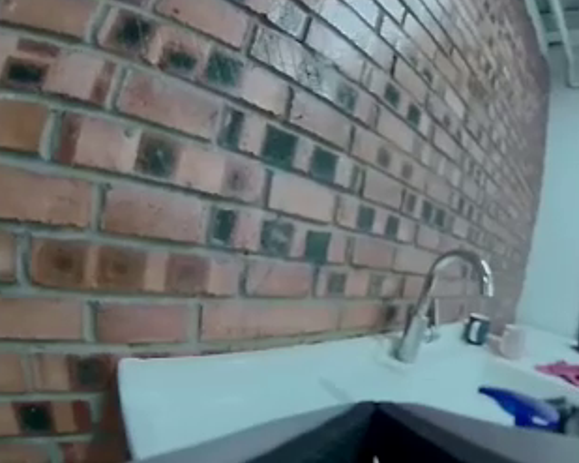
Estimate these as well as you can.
closest between point [523, 180] and point [360, 231] ... point [360, 231]
estimated depth of point [572, 229] ... 43 inches
point [531, 268] z-depth ... 50 inches
straight-line distance point [426, 394] to point [572, 229] ... 61 inches
more remote of point [456, 325] and point [446, 190] ... point [456, 325]
point [426, 394] depth (from camera) ... 17 inches
